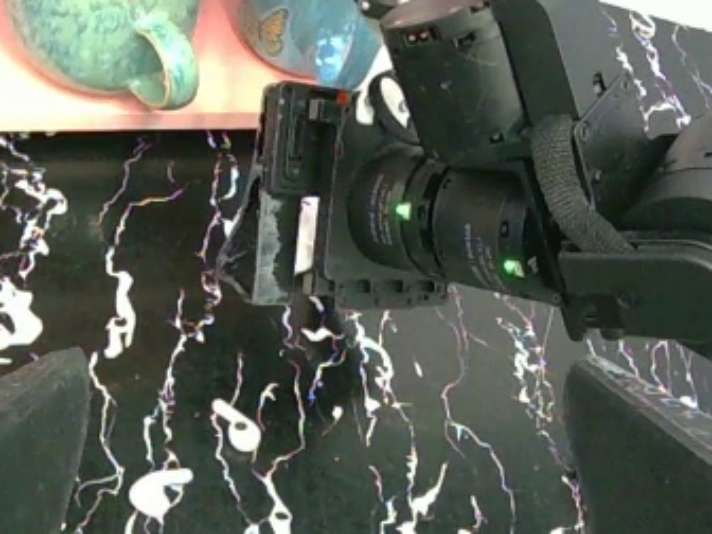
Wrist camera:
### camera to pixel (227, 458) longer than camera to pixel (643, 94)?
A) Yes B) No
B

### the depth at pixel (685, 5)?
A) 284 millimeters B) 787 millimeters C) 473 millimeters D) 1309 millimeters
B

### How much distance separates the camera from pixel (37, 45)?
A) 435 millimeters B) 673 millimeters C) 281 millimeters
A

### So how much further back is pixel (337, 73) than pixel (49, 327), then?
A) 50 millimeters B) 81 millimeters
B

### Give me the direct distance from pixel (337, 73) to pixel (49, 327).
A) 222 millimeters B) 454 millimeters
A

